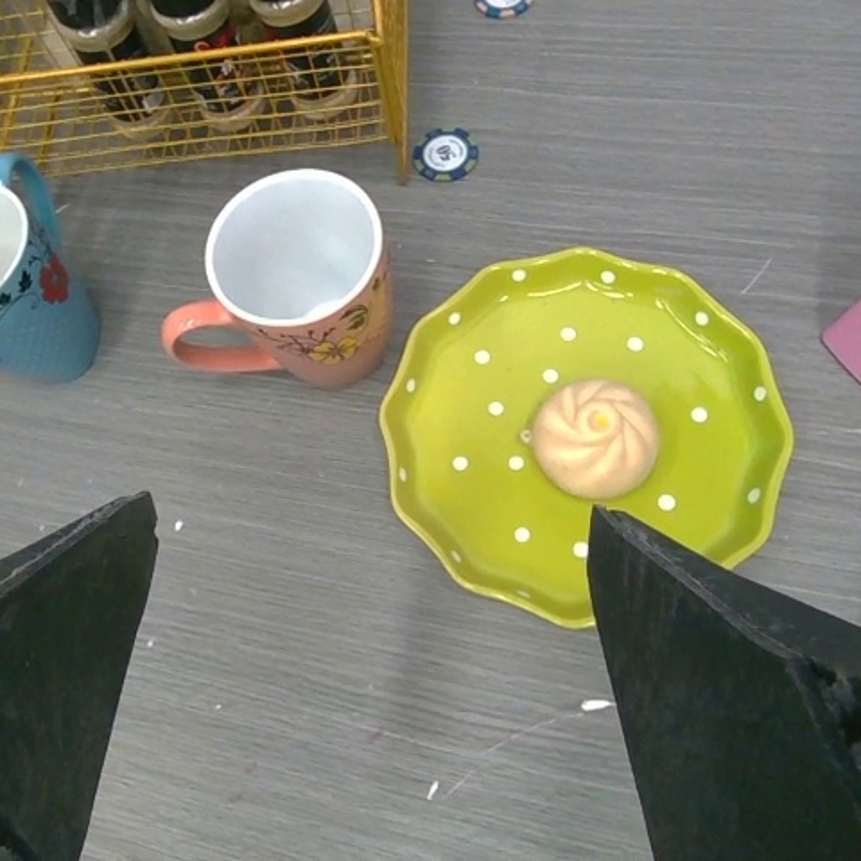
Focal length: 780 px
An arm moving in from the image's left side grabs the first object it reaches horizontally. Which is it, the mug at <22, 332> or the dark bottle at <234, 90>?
the mug
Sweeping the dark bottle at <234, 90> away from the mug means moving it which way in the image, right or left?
right
